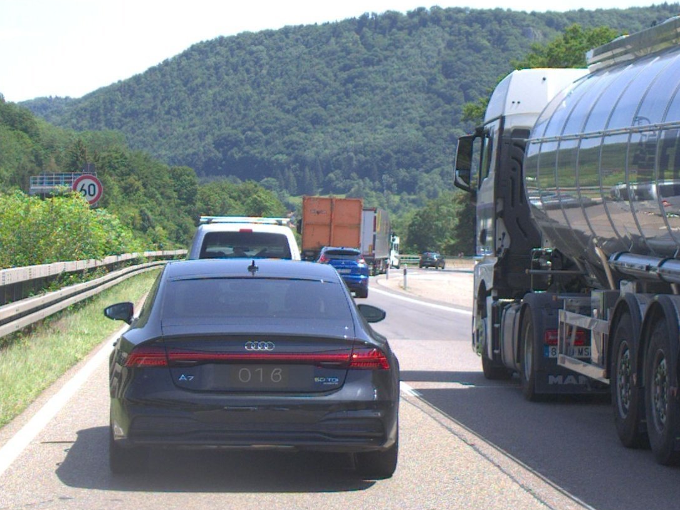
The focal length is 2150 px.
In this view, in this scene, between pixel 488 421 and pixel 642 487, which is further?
pixel 488 421

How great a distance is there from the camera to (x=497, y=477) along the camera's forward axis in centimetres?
1404

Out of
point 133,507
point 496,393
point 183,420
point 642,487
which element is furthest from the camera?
point 496,393

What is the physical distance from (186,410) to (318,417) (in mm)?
782

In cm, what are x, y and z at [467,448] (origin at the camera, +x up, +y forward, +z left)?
(-142, 1592, -94)

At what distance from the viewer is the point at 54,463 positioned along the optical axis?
14337 mm

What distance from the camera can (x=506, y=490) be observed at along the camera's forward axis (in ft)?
43.6

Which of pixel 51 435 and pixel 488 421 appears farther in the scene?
pixel 488 421

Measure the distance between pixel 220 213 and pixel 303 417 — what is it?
16104mm

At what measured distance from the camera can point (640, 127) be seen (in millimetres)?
17384

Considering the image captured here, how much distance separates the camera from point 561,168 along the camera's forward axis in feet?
70.5

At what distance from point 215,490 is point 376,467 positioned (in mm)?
1027

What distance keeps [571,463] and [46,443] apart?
3849 millimetres

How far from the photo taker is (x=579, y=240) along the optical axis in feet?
73.8

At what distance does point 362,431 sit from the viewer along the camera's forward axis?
41.8 ft

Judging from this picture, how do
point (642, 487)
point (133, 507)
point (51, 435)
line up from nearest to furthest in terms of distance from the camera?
point (133, 507) < point (642, 487) < point (51, 435)

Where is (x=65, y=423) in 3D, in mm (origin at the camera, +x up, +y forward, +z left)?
(-1366, 17444, 2241)

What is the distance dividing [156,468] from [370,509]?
161 cm

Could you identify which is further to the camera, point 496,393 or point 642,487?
point 496,393

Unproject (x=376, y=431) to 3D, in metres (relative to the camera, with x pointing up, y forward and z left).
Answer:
(-1.05, 12.86, -0.22)

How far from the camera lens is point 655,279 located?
17.5m

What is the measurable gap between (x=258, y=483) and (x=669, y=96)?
5.18 meters

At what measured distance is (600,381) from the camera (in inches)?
809
